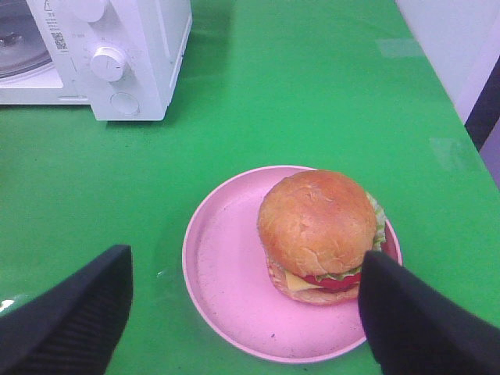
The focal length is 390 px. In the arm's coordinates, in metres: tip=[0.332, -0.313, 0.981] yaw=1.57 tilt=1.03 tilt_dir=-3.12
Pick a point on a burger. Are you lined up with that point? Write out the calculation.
Burger: pixel (318, 233)
Where the gripper would land if lowered straight down: below the image
Error right in the image ≈ 0.053 m
Error up in the image ≈ 0.102 m
Image right, in the arm's axes = (cos(yaw), sin(yaw)) = (cos(1.57), sin(1.57)) = (0.001, 1.000)
Image up, in the arm's axes = (-sin(yaw), cos(yaw)) = (-1.000, 0.001)
Move = error right × image right + error up × image up = 0.053 × (0.001, 1.000) + 0.102 × (-1.000, 0.001) = (-0.102, 0.053) m
Target = tip + move = (0.332, -0.313) + (-0.102, 0.053) = (0.230, -0.260) m
Distance to move = √((-0.102)² + 0.053²) = 0.115 m
Lined up (within 0.02 m)? 0.115 ≥ 0.02, so no
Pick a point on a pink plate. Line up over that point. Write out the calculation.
Pink plate: pixel (227, 281)
Where the gripper would land if lowered straight down: below the image
Error right in the image ≈ -0.023 m
Error up in the image ≈ 0.102 m
Image right, in the arm's axes = (cos(yaw), sin(yaw)) = (cos(1.57), sin(1.57)) = (0.001, 1.000)
Image up, in the arm's axes = (-sin(yaw), cos(yaw)) = (-1.000, 0.001)
Move = error right × image right + error up × image up = -0.023 × (0.001, 1.000) + 0.102 × (-1.000, 0.001) = (-0.102, -0.023) m
Target = tip + move = (0.332, -0.313) + (-0.102, -0.023) = (0.230, -0.336) m
Distance to move = √((-0.102)² + (-0.023)²) = 0.105 m
Lined up before the move (within 0.02 m)? 0.105 ≥ 0.02, so no
